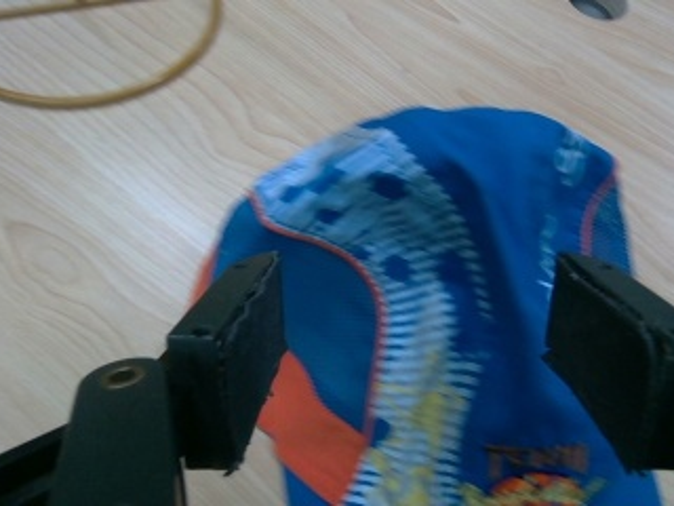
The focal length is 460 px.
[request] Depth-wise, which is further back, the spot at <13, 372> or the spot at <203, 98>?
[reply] spot at <203, 98>
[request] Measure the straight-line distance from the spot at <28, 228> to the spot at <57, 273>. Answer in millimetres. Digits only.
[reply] 29
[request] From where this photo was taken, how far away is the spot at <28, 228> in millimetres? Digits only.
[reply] 234
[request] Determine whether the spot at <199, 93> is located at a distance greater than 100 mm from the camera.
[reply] Yes
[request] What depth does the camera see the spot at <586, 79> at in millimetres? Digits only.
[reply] 293
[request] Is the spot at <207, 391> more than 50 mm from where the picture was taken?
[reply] Yes
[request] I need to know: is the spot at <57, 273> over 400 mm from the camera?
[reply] No
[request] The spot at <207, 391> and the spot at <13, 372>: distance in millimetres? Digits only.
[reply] 184
